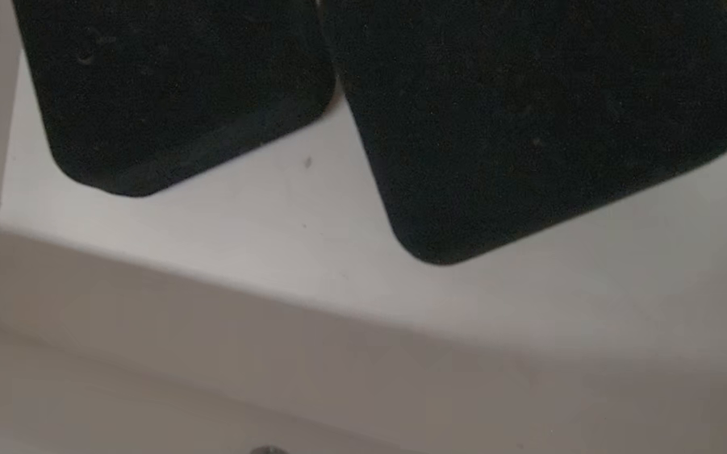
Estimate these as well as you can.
Could you estimate how far the spot at pixel [583, 91] is from the camera? Answer: Estimated at 10.0 centimetres.
How far off is the spot at pixel [567, 161] from whoever took this picture? Answer: Depth: 10.0 centimetres.
What's the distance between the spot at pixel [636, 236] and the spot at pixel [322, 14]? Answer: Roughly 7.8 centimetres in a straight line.
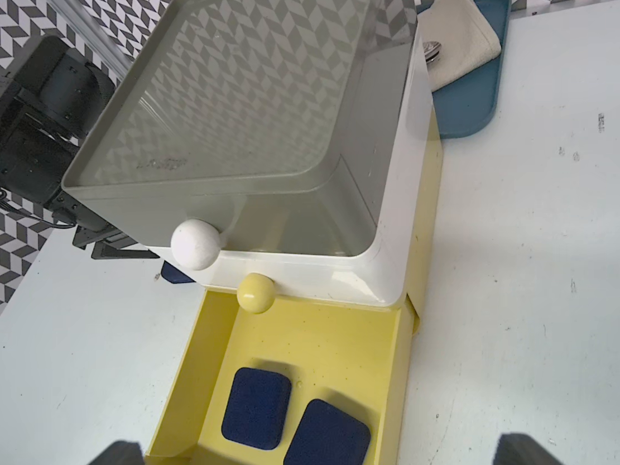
Could you estimate how far the spot at pixel [576, 155] is from the camera? Answer: Estimated at 34.5 centimetres.
How far off is the dark blue tray at [477, 84] from whoever took this picture? Answer: Depth: 41.9 centimetres.
What's the distance between the folded white cloth at [457, 25] and the dark blue tray at [477, 84]? Answer: Roughly 7.7 centimetres in a straight line.
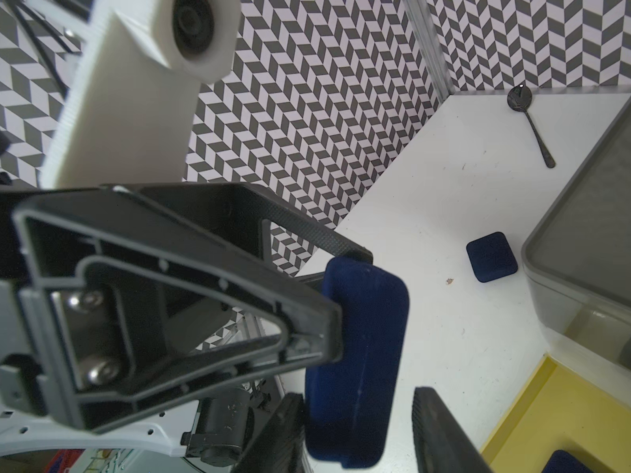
Could you estimate how far the spot at pixel [405, 126] is from the camera? Answer: Estimated at 65.3 centimetres.
How far off is the held navy box at [357, 360] from whoever took this picture? Answer: Depth: 8.1 centimetres.
What's the distance between the spot at pixel [405, 126] and the held navy box at [357, 360]? Answer: Roughly 67.8 centimetres in a straight line.
